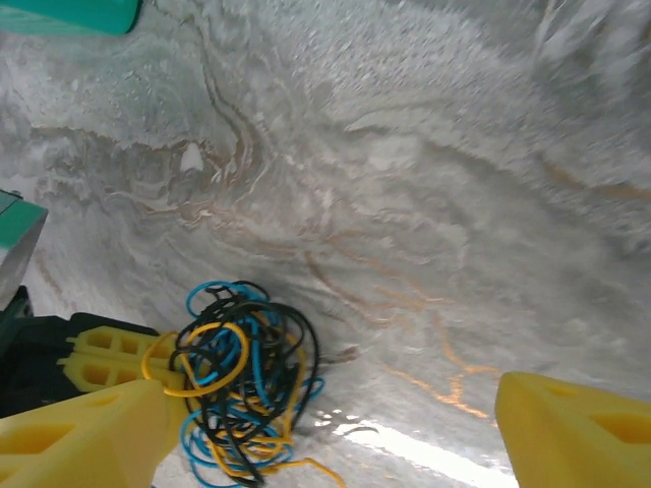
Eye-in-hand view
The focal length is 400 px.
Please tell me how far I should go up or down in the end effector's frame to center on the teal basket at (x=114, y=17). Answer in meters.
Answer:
up 0.098 metres
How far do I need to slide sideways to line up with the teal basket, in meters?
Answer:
left 0.145 metres
